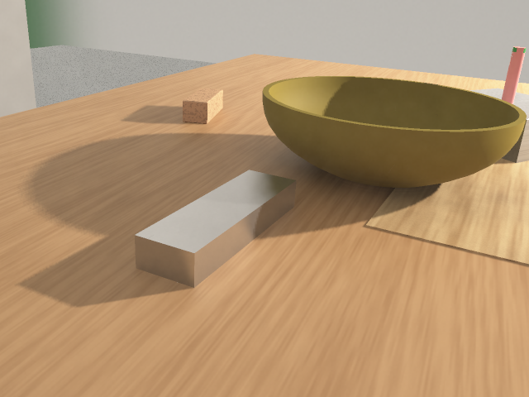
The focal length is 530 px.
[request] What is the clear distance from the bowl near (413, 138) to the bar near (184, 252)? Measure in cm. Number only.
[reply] 2.6
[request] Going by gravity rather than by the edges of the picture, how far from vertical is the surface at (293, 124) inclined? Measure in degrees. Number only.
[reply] 10
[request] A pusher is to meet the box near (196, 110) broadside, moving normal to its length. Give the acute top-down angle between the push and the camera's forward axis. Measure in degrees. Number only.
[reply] 82
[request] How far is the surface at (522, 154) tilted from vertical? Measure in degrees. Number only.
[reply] 1
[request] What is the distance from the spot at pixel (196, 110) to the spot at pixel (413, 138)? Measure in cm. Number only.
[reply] 23.3
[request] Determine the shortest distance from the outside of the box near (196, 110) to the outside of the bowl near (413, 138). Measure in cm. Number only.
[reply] 8.1
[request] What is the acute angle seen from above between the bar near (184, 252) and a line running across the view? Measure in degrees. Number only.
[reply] 63
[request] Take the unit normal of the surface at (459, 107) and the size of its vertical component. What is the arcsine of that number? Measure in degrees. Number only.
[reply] 17
